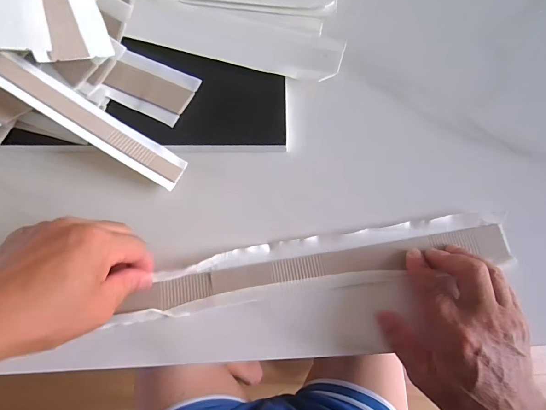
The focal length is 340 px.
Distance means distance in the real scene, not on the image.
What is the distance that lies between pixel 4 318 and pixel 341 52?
14.74 inches

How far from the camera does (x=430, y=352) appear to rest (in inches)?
10.73

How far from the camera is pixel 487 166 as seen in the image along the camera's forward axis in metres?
0.579

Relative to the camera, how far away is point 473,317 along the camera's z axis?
10.07 inches

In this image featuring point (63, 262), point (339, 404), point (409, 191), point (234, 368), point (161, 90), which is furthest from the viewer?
point (234, 368)

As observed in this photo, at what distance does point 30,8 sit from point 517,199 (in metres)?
0.630

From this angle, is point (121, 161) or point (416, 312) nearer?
point (416, 312)

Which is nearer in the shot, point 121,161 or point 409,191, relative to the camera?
point 121,161

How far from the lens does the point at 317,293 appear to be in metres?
0.305

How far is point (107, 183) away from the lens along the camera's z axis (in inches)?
13.72

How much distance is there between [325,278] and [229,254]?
0.093 metres

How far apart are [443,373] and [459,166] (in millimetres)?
493

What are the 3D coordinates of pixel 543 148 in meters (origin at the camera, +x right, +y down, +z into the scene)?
(0.389, -0.081, 0.474)

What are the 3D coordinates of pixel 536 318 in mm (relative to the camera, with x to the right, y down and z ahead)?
(354, 153, 431)

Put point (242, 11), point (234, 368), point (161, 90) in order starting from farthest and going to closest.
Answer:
point (234, 368) > point (242, 11) > point (161, 90)

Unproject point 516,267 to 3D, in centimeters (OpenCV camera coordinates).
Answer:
(35.3, 9.1, 46.9)

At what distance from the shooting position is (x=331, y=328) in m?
0.300

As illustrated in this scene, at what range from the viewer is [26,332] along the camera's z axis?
20.7cm

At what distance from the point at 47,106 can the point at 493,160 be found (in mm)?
629

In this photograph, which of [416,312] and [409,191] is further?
[409,191]

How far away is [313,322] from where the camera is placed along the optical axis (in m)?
0.302

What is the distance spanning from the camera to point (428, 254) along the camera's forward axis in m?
0.307

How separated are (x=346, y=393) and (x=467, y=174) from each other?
447mm
